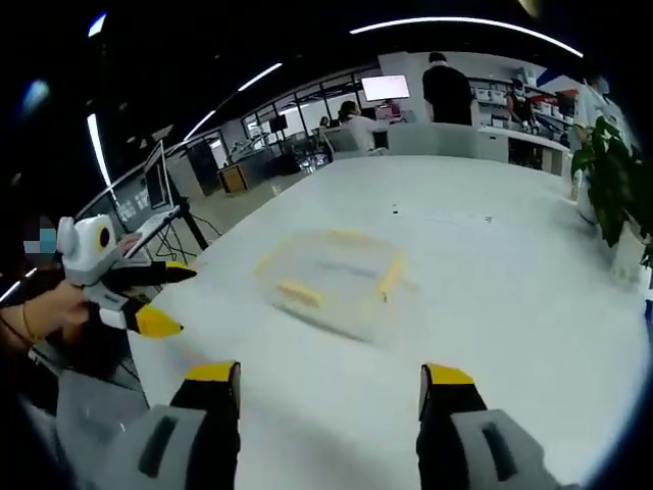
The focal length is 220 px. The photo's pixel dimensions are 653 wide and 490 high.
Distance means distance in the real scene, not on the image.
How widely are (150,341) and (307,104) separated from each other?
6.273 m

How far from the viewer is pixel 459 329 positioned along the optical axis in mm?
209

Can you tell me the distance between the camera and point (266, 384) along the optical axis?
219mm

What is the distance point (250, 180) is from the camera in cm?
437.4

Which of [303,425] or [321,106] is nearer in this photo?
[303,425]

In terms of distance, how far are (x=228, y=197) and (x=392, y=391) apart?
5308mm

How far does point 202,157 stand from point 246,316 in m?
6.583

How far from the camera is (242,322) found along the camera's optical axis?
31.2 centimetres

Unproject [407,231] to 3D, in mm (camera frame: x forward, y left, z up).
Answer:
(389, -153, 60)

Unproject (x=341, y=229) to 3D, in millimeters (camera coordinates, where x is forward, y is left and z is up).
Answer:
(456, -29, 71)

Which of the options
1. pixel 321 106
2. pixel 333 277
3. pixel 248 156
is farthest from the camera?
pixel 321 106

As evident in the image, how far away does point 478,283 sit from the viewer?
24.8 cm

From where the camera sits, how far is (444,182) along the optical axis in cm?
54.1

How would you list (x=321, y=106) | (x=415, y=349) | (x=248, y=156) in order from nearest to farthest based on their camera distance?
1. (x=415, y=349)
2. (x=248, y=156)
3. (x=321, y=106)

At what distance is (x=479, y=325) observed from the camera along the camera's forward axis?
0.202m

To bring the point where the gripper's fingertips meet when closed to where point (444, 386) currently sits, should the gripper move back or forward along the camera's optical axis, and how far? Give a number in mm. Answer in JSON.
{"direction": "back", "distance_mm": 58}

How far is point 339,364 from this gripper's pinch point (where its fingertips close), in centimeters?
11.1

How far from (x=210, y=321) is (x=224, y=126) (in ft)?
22.361

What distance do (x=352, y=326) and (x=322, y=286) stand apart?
3.60 inches

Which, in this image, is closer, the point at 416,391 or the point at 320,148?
the point at 416,391

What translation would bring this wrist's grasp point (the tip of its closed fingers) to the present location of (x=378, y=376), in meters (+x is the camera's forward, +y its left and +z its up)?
(0.071, -0.041, -0.064)

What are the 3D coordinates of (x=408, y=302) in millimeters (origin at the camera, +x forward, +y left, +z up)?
(263, -105, -52)

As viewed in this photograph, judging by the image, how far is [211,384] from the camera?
74mm

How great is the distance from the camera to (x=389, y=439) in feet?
0.463

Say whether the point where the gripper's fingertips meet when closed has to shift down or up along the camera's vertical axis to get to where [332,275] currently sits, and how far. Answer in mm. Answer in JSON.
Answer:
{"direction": "up", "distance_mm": 35}

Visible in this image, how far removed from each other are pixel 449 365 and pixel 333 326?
15.1cm

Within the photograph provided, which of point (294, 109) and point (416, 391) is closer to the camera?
point (416, 391)
